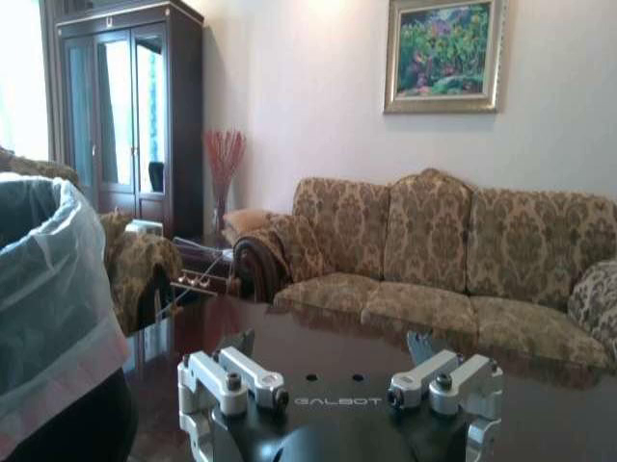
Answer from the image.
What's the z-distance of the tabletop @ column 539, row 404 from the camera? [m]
0.85 m from the camera.
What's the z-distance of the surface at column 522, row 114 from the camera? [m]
2.17 m from the camera.
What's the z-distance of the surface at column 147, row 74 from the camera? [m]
2.92 m from the camera.
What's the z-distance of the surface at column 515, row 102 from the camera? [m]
2.18 m from the camera.
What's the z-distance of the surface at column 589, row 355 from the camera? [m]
1.33 m from the camera.
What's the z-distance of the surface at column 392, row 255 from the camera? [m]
2.21 m from the camera.
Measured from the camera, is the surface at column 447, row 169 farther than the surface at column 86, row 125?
no
